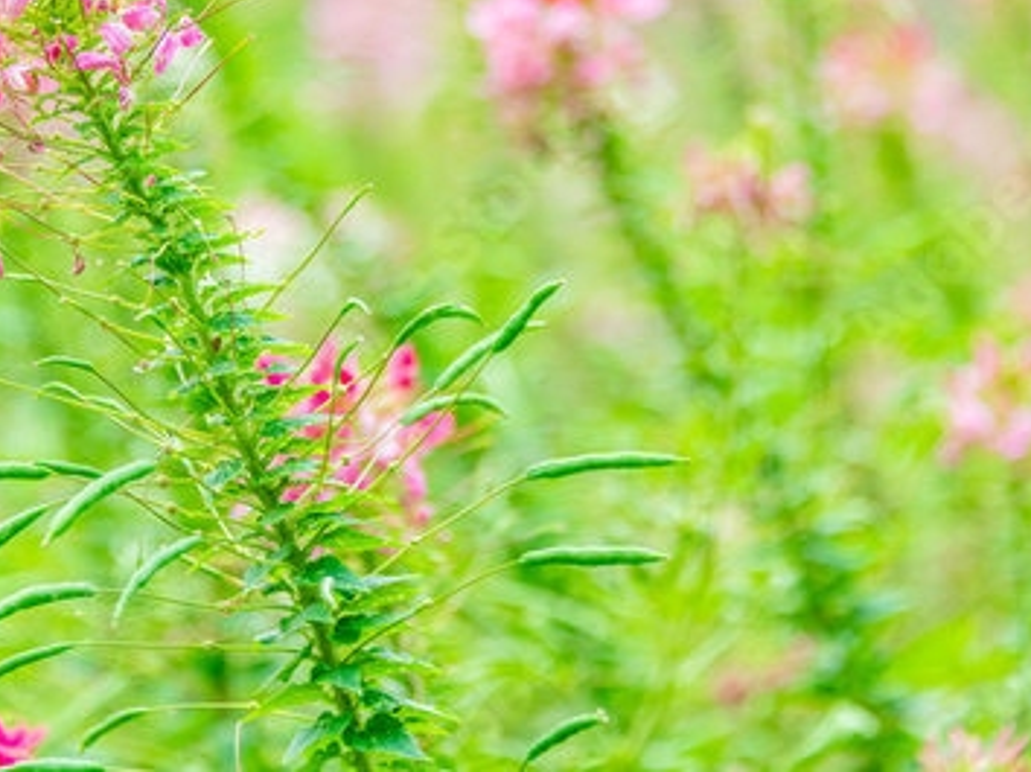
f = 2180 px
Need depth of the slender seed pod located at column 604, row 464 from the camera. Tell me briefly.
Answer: 74.5 centimetres.
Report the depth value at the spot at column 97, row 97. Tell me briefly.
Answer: 76.2 centimetres, roughly.
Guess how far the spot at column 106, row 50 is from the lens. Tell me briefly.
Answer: Looks like 76.9 centimetres.
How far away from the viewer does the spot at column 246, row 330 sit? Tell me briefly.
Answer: Estimated at 78.0 centimetres.
